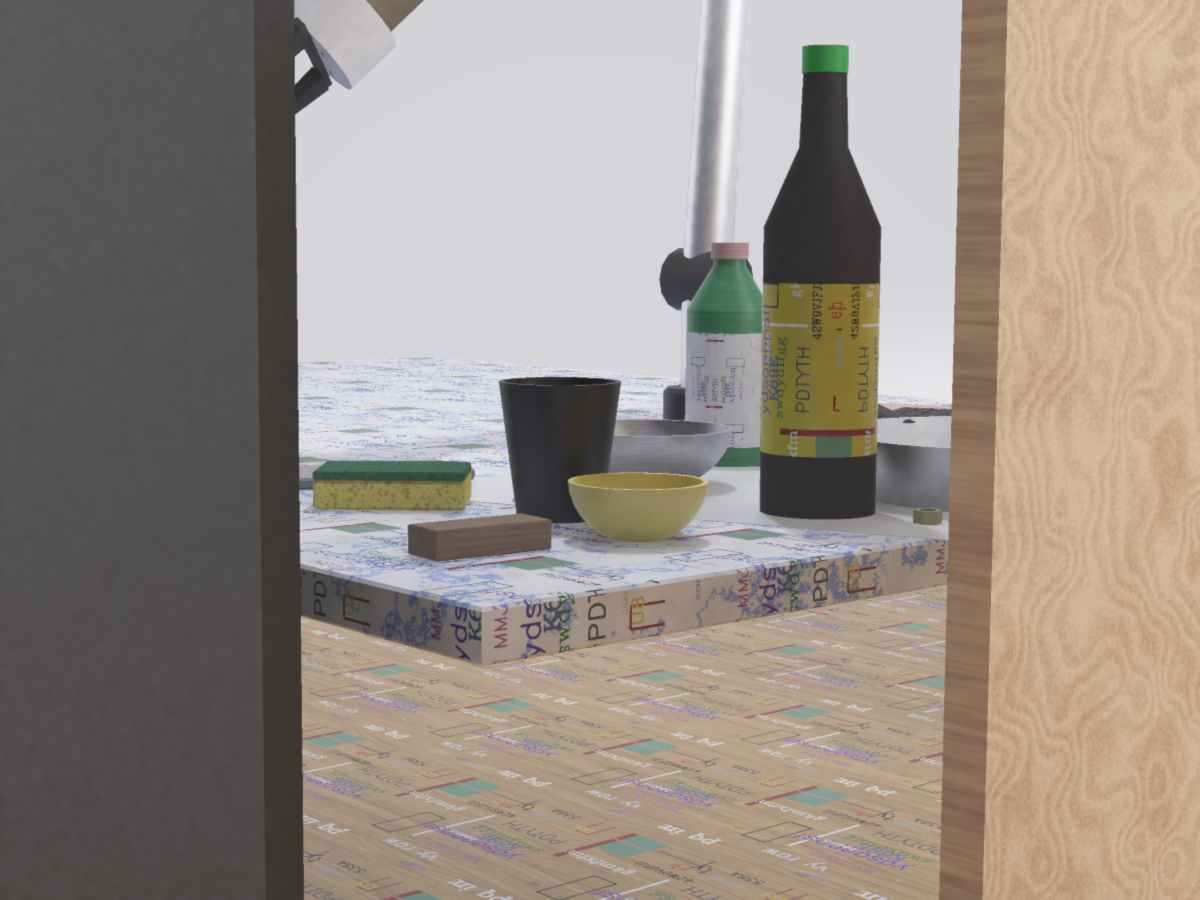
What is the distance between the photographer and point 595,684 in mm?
3624

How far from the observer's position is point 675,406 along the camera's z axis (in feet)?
6.127

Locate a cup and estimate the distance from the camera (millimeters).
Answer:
(556,438), 1210 millimeters

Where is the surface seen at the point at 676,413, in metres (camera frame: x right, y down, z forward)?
(0.073, -0.035, 1.867)

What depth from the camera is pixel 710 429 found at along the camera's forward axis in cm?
144.1

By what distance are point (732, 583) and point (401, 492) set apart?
11.75 inches

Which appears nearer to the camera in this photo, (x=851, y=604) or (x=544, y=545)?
(x=544, y=545)

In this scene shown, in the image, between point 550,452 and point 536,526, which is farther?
point 550,452

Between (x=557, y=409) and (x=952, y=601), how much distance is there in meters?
0.525

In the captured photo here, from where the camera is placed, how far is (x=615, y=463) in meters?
1.358

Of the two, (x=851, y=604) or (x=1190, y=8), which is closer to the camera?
(x=1190, y=8)

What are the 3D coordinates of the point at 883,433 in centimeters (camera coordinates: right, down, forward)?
(21.0, -1.2, 144.4)

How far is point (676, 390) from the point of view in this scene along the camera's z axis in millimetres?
1868

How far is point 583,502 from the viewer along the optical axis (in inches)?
44.99

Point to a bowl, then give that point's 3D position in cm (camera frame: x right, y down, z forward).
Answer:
[638, 505], at (2.2, 3.2, 112.6)

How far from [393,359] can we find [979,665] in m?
2.196

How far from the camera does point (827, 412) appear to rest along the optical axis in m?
1.236

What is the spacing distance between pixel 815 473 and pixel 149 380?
48.1 centimetres

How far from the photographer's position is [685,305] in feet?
6.145
